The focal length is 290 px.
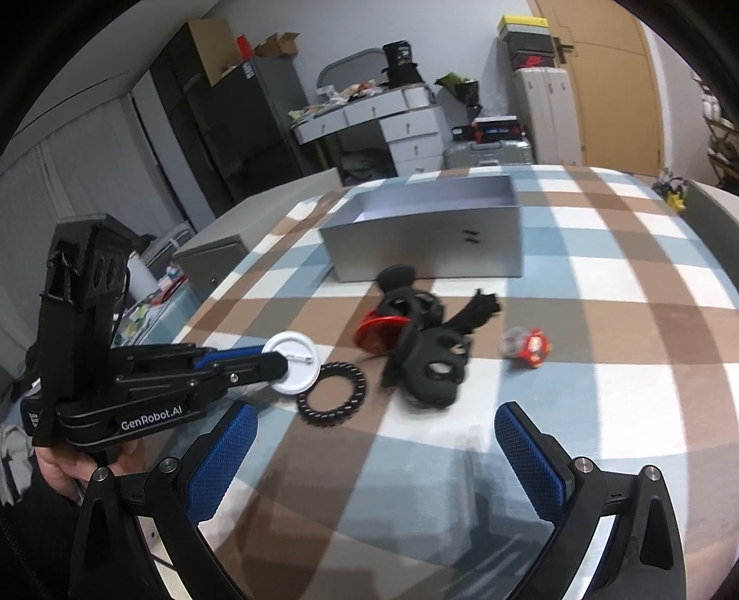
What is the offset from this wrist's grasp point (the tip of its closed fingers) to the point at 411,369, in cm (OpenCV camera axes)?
(1.7, -1.1, 1.8)

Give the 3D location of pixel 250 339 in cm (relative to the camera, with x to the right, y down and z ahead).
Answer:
(-13.1, 1.9, 27.2)

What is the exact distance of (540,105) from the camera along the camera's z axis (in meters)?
0.984

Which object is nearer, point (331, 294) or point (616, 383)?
point (616, 383)

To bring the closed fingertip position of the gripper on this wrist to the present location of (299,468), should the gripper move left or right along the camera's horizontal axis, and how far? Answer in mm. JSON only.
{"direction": "left", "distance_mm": 49}

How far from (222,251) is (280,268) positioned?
0.248 m

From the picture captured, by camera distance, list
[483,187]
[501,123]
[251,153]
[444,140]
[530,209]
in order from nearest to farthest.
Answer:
[483,187]
[530,209]
[501,123]
[444,140]
[251,153]

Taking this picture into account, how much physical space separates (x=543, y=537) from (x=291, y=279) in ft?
1.151

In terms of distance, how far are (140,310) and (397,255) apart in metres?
1.030

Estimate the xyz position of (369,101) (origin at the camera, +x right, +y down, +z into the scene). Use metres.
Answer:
(-0.050, -1.300, 1.318)

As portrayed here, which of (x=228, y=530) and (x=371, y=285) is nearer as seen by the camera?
(x=228, y=530)

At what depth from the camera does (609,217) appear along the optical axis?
0.800 ft

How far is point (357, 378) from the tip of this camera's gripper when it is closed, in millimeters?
60

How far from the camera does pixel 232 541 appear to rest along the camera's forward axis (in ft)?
0.388

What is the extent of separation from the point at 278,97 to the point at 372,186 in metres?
1.749

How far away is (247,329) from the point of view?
0.288m

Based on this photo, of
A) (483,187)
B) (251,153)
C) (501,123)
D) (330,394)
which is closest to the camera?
(330,394)

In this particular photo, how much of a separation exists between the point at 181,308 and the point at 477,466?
94.3 centimetres

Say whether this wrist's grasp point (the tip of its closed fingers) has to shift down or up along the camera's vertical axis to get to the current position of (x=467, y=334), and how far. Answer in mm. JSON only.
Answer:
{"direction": "up", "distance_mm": 27}

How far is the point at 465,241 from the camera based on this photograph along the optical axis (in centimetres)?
21.4

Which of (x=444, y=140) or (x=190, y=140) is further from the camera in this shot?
(x=190, y=140)

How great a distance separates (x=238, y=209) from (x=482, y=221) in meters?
0.792

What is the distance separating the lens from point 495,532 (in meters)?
0.096

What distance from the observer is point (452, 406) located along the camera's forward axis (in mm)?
156

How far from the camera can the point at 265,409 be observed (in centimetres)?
19.6

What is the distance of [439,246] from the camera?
226 mm

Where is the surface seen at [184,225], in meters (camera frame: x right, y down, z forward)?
(-1.246, -0.615, 1.449)
